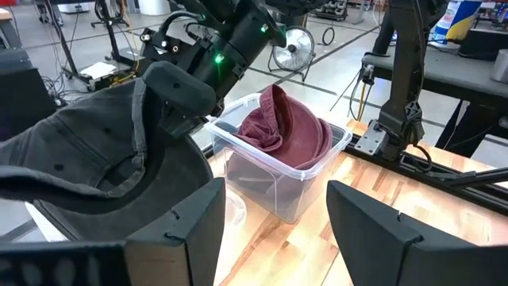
Measured only along the gripper's pointing direction, how far away from the fingertips is the dark red hat at (282, 130)? Round it. Spell it out.
Answer:
Forty-one centimetres.
How far to the side of the end effector does the dark red hat at (282, 130) lie? Round it. Spell it out.
Answer:
Four centimetres to the right.
